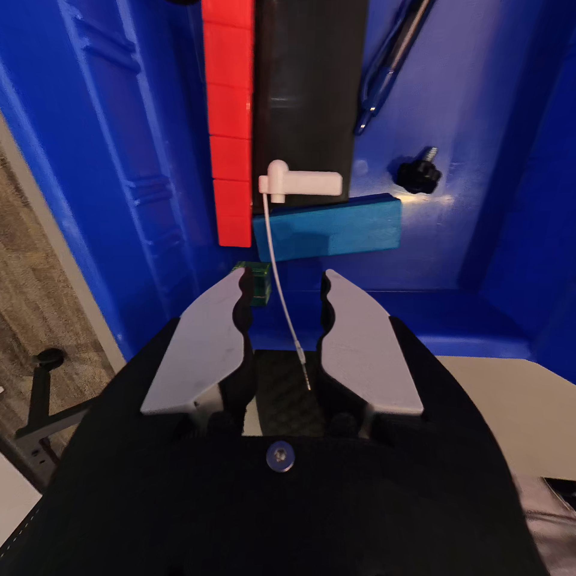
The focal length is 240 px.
[request] Please tell me the depth of pixel (558, 23) as seen from the camera.
[reply] 111 mm
[request] What's the camera depth reading for pixel (551, 111)?
[reply] 123 mm
[request] What is the distance between the camera and pixel (160, 385)?
[reply] 67 mm
[request] Which is at less depth: pixel (538, 398) or pixel (286, 163)?
[reply] Pixel (286, 163)
[request] So how far away from us is pixel (291, 292) in this picture?
[reply] 190 mm
